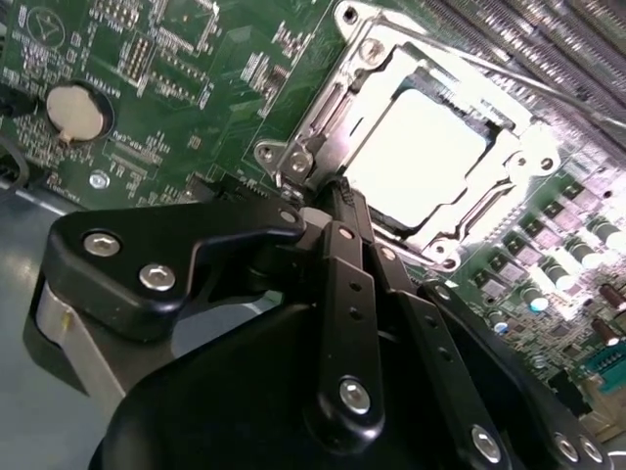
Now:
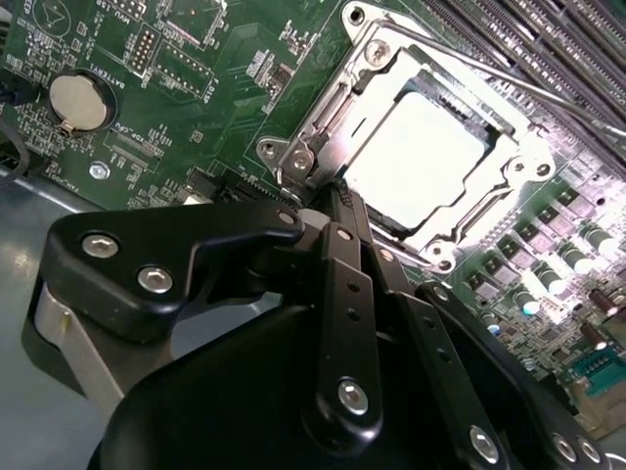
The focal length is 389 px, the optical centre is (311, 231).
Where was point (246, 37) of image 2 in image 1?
[240, 41]
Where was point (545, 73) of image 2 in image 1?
[544, 66]
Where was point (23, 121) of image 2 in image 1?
[23, 134]
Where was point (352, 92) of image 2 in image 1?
[348, 91]
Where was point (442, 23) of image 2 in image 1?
[437, 19]
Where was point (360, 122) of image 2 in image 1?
[357, 122]
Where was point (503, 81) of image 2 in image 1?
[502, 76]
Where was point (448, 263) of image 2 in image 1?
[452, 262]
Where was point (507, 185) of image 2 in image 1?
[509, 181]
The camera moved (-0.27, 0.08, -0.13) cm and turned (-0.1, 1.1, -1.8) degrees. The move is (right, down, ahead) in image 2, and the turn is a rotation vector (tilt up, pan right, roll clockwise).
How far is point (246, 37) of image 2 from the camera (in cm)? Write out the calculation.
Same point in image 1: (240, 41)
Lens distortion: small
Without the rotation = (240, 41) rotated by (0.1, -1.1, 1.8) degrees = (238, 37)
Shift in x = 238 − 246 = -8 px, too small to triangulate
Depth ≈ 13.4 cm
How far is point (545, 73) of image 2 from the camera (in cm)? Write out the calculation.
Same point in image 1: (544, 66)
Lens distortion: small
Without the rotation = (544, 66) rotated by (0.1, -1.1, 1.8) degrees = (539, 74)
Shift in x = 539 − 545 = -6 px, too small to triangulate
Depth ≈ 13.6 cm
